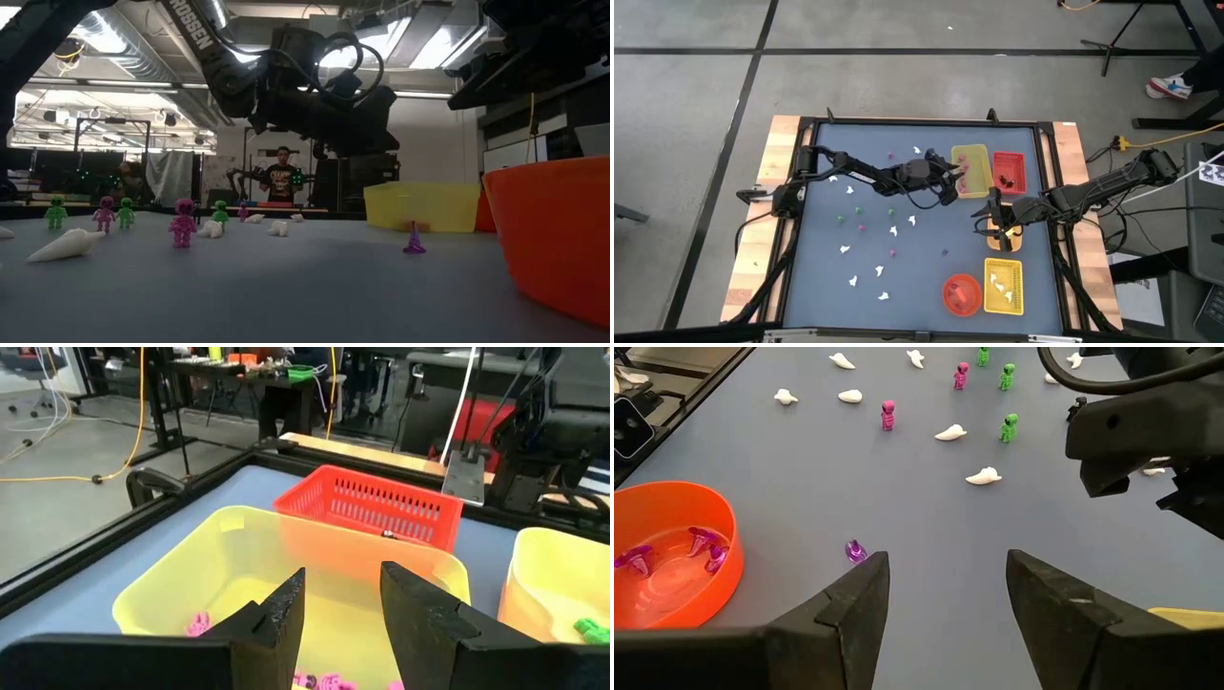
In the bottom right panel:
Counting only the direction the gripper points, the purple cone near 855,549 is ahead of the jaw tips by 13.8 cm.
To grasp the purple cone near 855,549, the jaws have to slide left.
Compared with the fingertips, the orange bowl near 671,553 sits off to the side by 20.6 cm to the left.
The approach depth from the fingertips to the orange bowl near 671,553 is about 12.2 cm.
